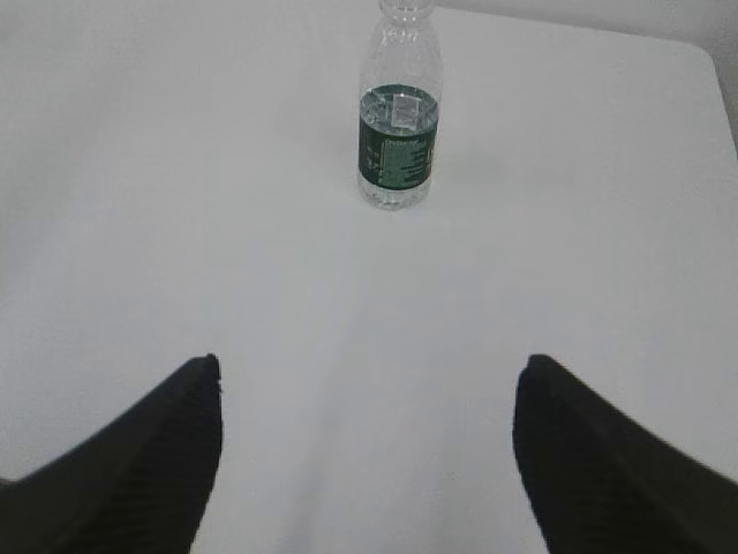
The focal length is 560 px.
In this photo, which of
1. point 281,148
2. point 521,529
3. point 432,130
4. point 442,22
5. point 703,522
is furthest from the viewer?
point 442,22

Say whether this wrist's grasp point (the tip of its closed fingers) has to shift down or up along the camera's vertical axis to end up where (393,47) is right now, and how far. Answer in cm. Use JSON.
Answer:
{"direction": "up", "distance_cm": 16.0}

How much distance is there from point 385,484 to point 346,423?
0.141ft

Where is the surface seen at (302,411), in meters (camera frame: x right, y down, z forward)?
(-0.043, 0.097, 0.355)

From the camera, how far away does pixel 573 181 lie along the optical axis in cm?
48.7

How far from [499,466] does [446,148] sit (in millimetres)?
278

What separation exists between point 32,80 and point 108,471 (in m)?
0.58

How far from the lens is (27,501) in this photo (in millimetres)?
69

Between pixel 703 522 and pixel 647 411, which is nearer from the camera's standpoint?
pixel 703 522

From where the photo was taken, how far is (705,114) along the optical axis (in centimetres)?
54.7

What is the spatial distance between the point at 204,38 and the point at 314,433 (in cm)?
43.3

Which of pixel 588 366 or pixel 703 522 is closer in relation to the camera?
pixel 703 522

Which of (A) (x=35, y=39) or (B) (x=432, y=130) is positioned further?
(A) (x=35, y=39)

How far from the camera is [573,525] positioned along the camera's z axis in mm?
91

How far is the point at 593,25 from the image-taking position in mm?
652

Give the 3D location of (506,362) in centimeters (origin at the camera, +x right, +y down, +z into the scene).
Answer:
(9.1, 7.2, 38.1)

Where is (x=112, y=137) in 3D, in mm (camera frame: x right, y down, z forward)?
(-226, -103, 496)

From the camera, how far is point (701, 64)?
0.60 meters

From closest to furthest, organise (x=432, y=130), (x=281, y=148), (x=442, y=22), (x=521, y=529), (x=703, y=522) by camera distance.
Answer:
(x=703, y=522)
(x=521, y=529)
(x=432, y=130)
(x=281, y=148)
(x=442, y=22)

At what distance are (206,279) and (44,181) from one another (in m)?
0.17

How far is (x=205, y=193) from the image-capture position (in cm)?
46.2

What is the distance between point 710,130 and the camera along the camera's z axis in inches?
20.99

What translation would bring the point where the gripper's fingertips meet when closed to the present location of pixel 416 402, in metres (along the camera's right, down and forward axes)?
(0.030, 0.068, 0.241)

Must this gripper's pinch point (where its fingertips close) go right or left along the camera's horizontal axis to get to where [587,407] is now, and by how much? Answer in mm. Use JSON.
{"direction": "right", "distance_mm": 36}

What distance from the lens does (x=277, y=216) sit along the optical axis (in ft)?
1.48

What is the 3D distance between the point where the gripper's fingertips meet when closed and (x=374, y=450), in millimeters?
240

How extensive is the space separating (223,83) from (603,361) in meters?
0.41
